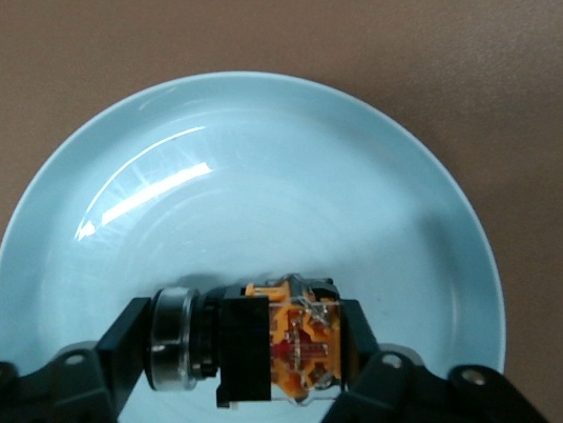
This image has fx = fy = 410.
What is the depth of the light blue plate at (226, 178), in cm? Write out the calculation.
True span ≈ 16.7 cm
Edge pixels: (10, 221), (479, 225)
Span in the image = √((479 − 10)² + (225 − 221)²) = 469 px
Distance from the camera = focal length × true span ÷ span in the image = 410 × 16.7 ÷ 469 = 14.6 cm
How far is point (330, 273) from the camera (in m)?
0.155
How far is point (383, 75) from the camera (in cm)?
15.9
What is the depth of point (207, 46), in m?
0.162
